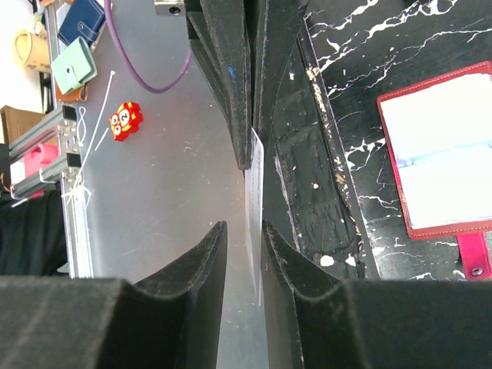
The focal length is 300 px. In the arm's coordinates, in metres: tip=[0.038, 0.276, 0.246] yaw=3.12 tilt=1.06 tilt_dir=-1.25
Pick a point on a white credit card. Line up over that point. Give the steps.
White credit card: at (254, 176)
Spot straight below the gripper: (349, 223)
Offset right in the image ≈ 0.005 m (measured in the arm's xy plane; from this camera angle, the point appears left of the landing spot)
Offset up in the image ≈ 0.025 m
Image right, in the arm's axes = (cos(yaw), sin(yaw)) = (cos(3.12), sin(3.12)) = (-1.000, 0.022)
Image up, in the arm's axes = (-sin(yaw), cos(yaw)) = (-0.022, -1.000)
Move = offset right × image right + offset up × image up = 0.005 × (-1.000, 0.022) + 0.025 × (-0.022, -1.000) = (-0.006, -0.025) m
Target = tip + move = (0.038, 0.276) + (-0.006, -0.025) = (0.032, 0.251) m
Distance to move = √((-0.006)² + (-0.025)²) = 0.026 m
Already lined up (within 0.02 m)? 0.026 ≥ 0.02, so no
